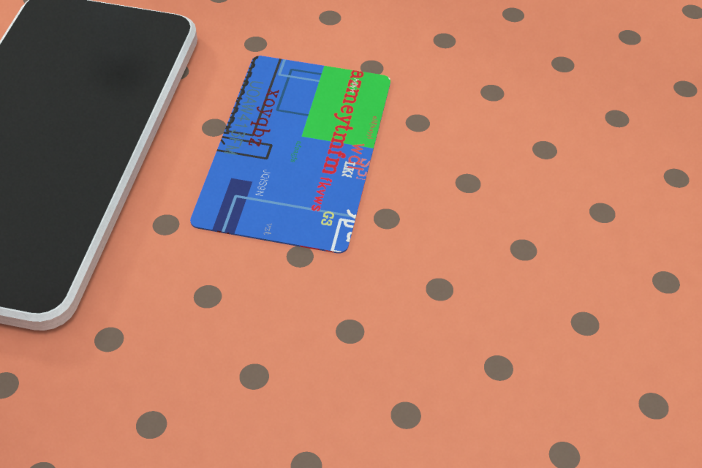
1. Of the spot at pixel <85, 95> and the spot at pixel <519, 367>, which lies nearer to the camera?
the spot at pixel <519, 367>
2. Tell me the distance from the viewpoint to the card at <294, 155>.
360 mm
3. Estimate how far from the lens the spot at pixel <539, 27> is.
407 mm
